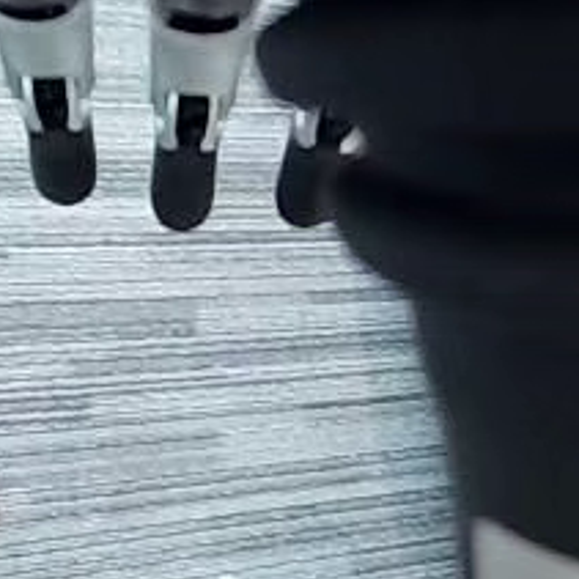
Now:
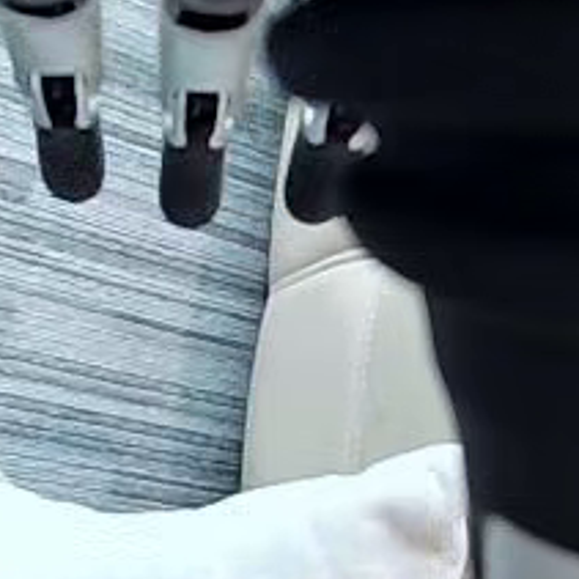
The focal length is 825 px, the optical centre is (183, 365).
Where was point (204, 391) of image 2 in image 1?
[402, 449]
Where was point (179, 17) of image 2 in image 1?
on the gripper
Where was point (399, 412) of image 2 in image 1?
out of view
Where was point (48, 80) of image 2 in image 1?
on the gripper
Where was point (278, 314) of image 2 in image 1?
hidden
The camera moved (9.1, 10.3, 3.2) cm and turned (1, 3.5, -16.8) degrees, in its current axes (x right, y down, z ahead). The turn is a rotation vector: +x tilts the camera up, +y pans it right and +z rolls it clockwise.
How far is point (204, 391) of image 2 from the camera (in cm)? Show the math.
In image 1: (402, 449)
Lens distortion: small
Without the rotation = (402, 449) rotated by (-1, -3.5, 16.8) degrees = (315, 514)
Disparity in y = 514 − 391 = 123 px
Pixels from centre = 514 − 365 = 149 px
Depth = (focal length × move down − pixels from centre × move ahead) / disparity = (825 × 10.3 − 149 × 3.2) / 123 = (8497.5 − 476.8) / 123 = 8020.7 / 123 = 65.2 cm
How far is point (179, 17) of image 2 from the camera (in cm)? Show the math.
In image 1: it moves with the camera, so can't triangulate
Depth ≈ 13.1 cm
